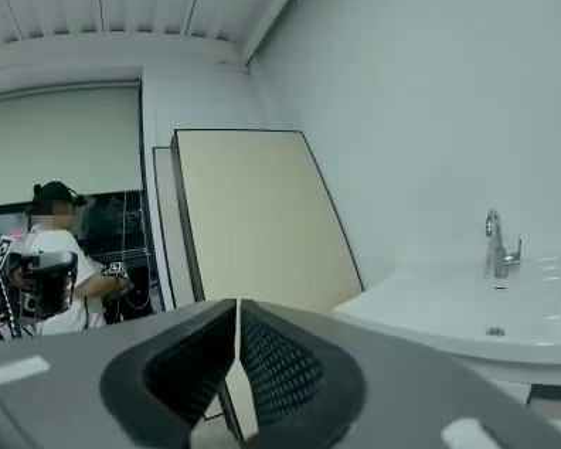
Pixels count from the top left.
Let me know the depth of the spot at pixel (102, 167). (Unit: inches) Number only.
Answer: 50.1
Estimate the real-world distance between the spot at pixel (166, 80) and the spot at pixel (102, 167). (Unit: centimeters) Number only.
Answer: 90.6
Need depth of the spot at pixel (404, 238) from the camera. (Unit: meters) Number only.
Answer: 1.074
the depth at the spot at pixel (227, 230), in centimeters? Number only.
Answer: 103.2
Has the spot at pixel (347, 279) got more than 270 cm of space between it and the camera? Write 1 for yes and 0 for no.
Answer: 0
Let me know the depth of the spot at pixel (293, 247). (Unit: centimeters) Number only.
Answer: 118.0
